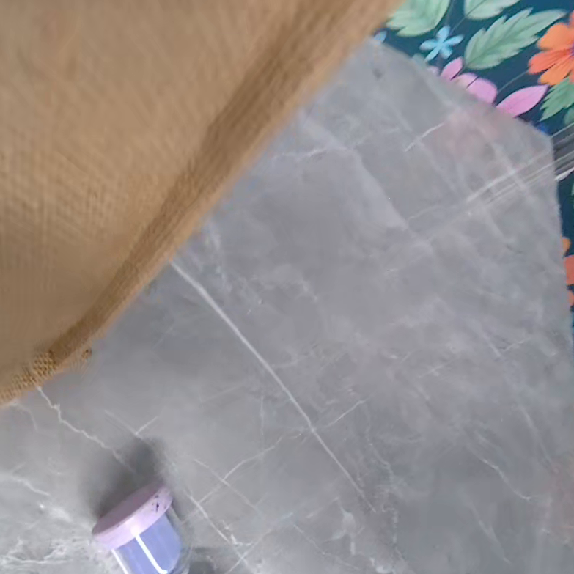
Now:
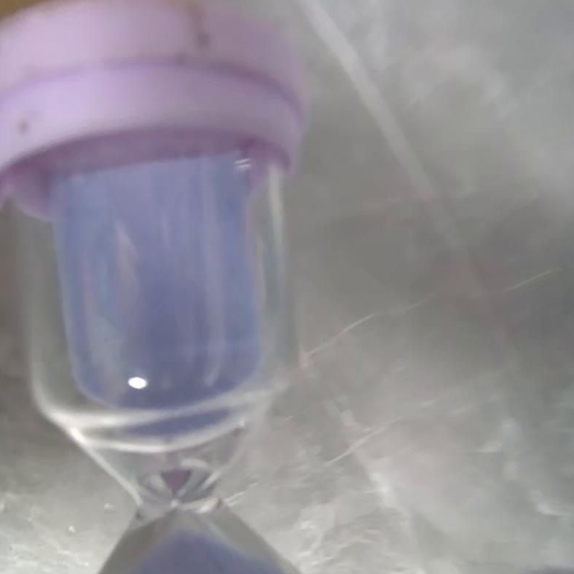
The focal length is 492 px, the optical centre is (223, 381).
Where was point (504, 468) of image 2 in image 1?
[349, 547]
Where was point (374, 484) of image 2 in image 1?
out of view
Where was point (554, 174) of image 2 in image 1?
[354, 335]
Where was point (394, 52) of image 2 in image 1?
[233, 281]
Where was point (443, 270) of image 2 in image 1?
[287, 420]
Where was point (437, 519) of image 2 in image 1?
out of view
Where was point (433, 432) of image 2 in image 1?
[295, 535]
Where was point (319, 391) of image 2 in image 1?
[211, 525]
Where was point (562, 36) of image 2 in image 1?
[346, 242]
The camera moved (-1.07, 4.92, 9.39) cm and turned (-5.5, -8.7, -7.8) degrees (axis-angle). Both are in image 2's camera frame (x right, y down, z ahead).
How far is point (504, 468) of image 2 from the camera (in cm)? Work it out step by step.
In image 1: (349, 547)
Lens distortion: small, but non-square pixels can throw off triangulation
Estimated depth ≈ 23.0 cm
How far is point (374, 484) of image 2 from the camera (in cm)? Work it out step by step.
In image 1: out of view, so can't triangulate
Estimated depth ≈ 20.7 cm
